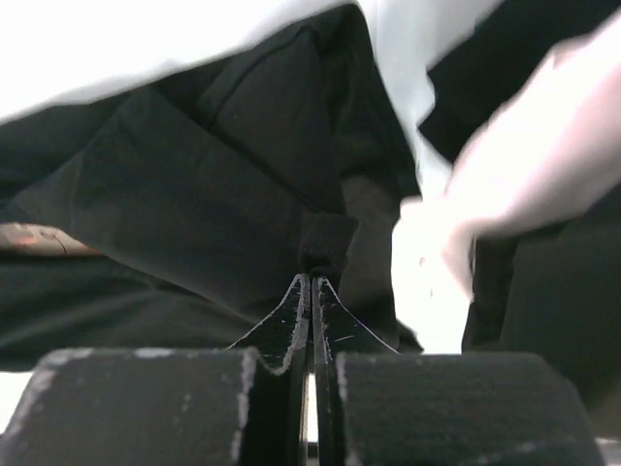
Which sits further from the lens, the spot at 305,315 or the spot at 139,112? spot at 139,112
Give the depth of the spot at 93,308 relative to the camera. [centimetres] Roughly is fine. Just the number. 32
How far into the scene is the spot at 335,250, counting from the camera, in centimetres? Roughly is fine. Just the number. 16
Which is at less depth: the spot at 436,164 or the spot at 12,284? spot at 436,164
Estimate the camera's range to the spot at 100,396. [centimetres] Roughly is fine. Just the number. 3
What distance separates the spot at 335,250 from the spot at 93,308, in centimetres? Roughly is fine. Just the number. 26
